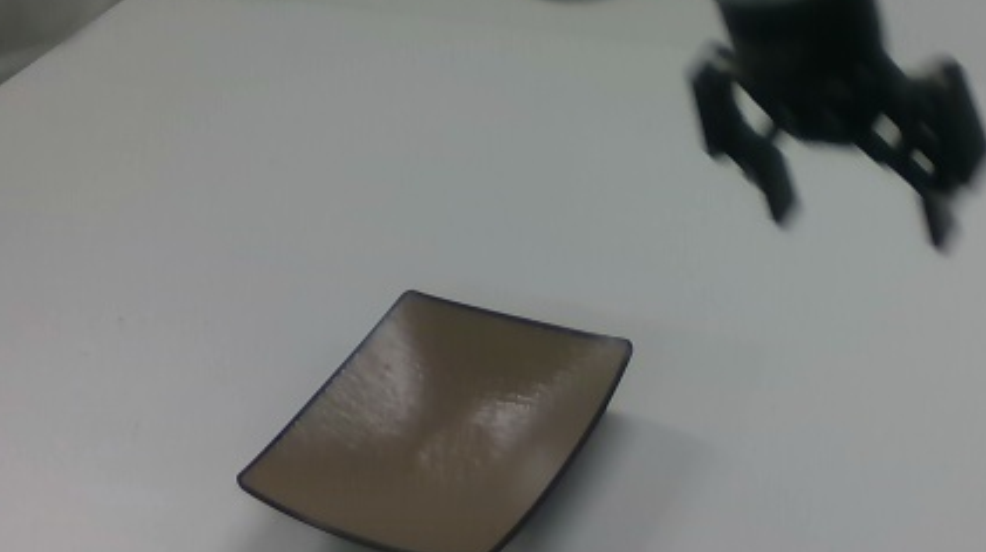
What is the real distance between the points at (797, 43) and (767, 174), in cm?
12.4
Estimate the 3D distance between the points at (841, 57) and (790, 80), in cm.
2.6
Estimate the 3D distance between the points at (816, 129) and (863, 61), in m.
0.059
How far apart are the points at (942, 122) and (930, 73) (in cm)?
2.3
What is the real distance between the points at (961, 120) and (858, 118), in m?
0.048
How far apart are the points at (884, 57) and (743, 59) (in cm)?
6.6
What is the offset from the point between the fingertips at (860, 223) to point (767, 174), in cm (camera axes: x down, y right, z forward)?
-2.6, -4.9, 0.3
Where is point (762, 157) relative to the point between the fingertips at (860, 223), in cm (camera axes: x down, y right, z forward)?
-3.5, -5.3, -0.9
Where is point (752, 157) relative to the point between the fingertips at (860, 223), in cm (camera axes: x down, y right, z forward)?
-3.5, -5.7, -0.6
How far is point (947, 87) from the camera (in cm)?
65.6
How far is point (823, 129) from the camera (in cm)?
70.3
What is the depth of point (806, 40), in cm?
64.3
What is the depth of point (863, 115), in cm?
68.2
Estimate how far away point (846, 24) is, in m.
0.645
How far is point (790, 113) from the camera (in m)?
0.696
